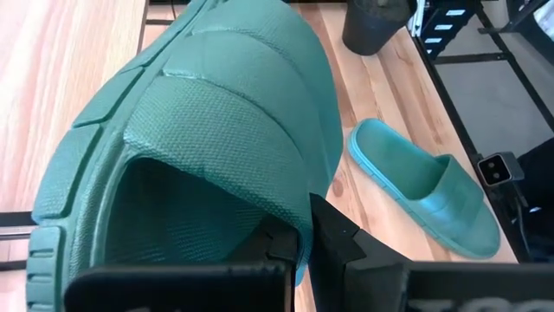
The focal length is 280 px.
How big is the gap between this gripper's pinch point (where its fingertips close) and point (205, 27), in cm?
8.1

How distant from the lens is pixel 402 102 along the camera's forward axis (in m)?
0.52

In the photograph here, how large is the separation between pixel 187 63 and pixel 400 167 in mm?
405

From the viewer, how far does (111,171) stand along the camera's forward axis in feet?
0.26

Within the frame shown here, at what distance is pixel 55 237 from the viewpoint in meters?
0.07

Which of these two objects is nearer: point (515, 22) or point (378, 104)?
point (378, 104)

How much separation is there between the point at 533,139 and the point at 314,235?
81.12 inches

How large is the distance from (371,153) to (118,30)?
14.62 inches

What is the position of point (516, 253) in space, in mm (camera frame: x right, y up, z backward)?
(362, -145, -422)

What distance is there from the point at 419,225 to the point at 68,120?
1.526ft

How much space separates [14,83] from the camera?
27.0cm

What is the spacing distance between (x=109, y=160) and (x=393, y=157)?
42.5 cm

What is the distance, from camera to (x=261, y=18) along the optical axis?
0.11 metres

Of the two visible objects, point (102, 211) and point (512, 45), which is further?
point (512, 45)

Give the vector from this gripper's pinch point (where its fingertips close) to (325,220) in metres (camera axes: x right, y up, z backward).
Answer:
(0.003, 0.001, 0.030)

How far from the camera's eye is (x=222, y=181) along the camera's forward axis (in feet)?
0.25

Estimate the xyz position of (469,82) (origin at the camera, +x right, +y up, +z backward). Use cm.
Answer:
(116.1, 46.1, -168.9)

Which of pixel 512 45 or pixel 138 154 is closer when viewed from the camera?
pixel 138 154

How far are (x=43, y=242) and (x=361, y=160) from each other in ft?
1.32

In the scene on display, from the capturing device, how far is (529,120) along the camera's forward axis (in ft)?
5.31

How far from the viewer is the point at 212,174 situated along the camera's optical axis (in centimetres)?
7.6

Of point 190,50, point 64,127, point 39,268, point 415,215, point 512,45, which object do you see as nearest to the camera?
point 39,268

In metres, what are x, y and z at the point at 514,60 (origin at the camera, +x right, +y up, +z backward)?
(1.553, 0.648, -1.825)

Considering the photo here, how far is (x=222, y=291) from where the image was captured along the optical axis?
0.04 metres

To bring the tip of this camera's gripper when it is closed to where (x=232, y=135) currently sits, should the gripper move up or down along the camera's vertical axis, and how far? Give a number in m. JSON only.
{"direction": "up", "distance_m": 0.026}

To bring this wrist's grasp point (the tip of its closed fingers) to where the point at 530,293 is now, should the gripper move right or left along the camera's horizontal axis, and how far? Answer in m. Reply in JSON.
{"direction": "right", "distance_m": 0.023}

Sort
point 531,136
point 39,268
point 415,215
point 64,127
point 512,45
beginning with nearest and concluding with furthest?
1. point 39,268
2. point 64,127
3. point 415,215
4. point 531,136
5. point 512,45
